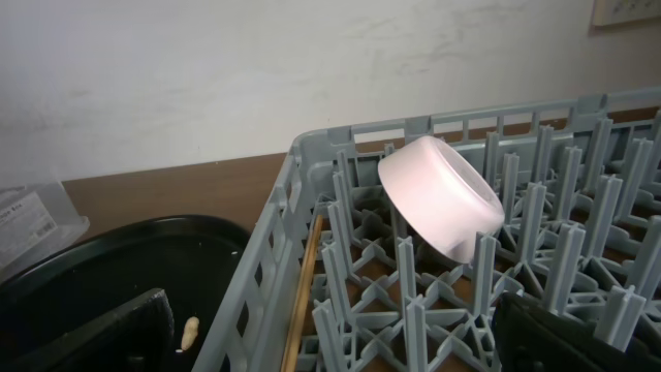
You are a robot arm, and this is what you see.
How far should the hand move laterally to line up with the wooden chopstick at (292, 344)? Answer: About 2.6 cm to the left, I think.
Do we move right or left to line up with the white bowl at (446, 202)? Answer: Hmm, right.
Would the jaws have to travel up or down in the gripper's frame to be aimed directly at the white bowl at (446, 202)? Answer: The gripper should go down.
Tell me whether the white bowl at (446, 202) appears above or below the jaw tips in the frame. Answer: The white bowl at (446, 202) appears above the jaw tips in the frame.
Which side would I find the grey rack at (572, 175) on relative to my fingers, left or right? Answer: Right, I think.
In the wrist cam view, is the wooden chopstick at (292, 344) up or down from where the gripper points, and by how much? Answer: About 14.0 cm down.
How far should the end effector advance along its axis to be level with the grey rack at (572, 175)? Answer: About 22.0 cm.
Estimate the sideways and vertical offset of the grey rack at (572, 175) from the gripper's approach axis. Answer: It's 23.1 cm to the right and 5.1 cm down in the gripper's frame.
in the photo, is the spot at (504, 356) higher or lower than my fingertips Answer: The spot at (504, 356) is lower in the photo.
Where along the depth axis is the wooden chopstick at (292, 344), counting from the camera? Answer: It's 24.8 cm away.
